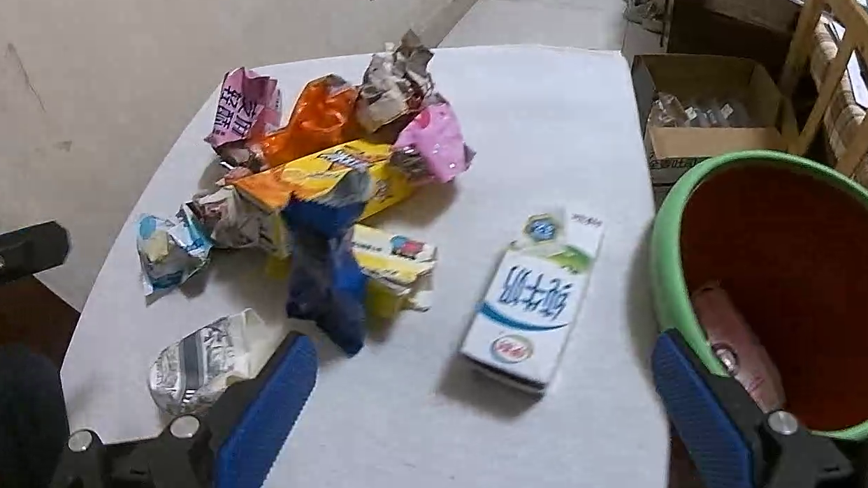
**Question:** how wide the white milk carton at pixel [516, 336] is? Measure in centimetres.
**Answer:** 5

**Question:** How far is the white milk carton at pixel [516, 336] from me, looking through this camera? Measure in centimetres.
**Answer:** 22

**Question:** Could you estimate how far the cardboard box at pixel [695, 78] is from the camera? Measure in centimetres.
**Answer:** 79

